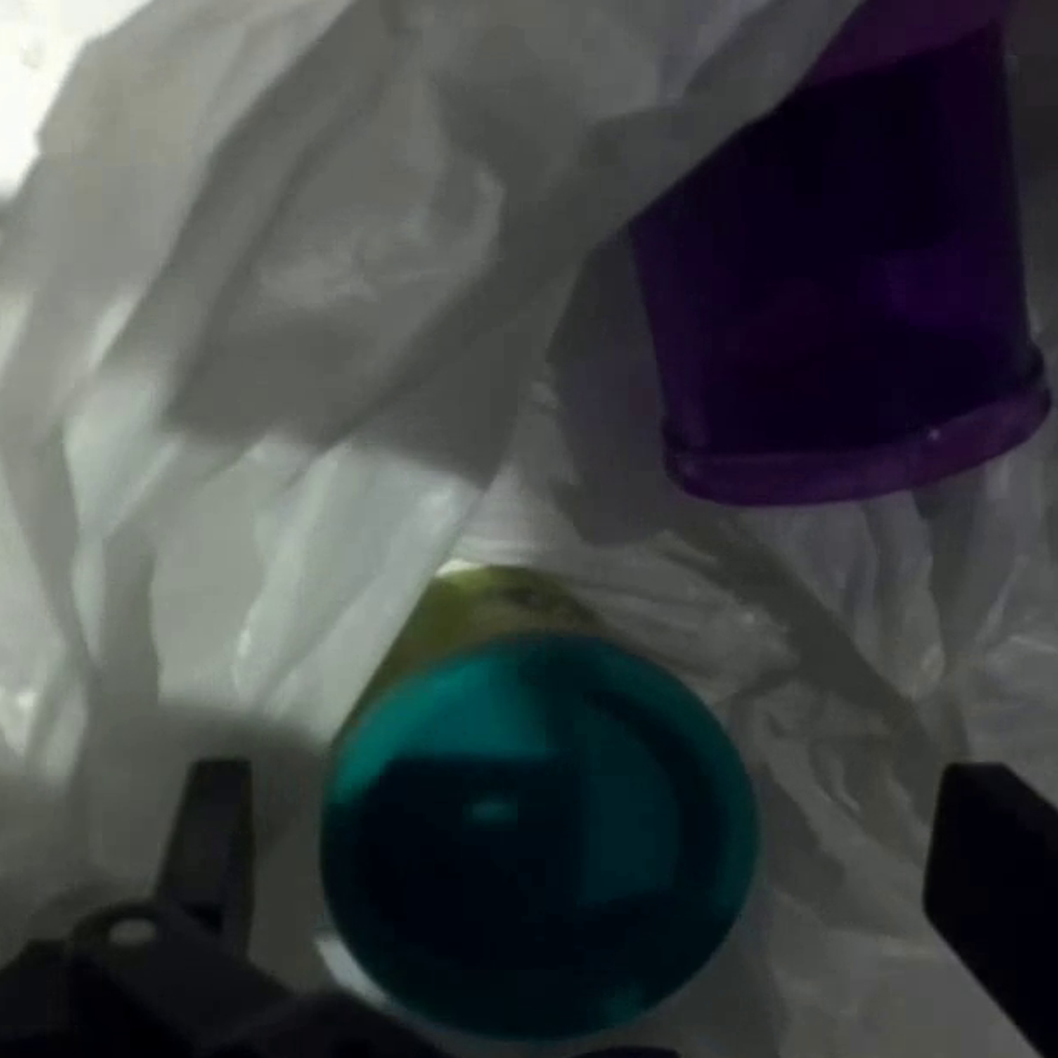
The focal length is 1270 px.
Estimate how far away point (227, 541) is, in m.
0.137
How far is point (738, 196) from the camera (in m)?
0.139
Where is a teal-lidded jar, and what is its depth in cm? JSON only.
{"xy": [534, 849], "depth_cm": 14.6}
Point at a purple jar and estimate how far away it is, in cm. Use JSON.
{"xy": [837, 295], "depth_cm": 14.3}
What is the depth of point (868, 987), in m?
0.207
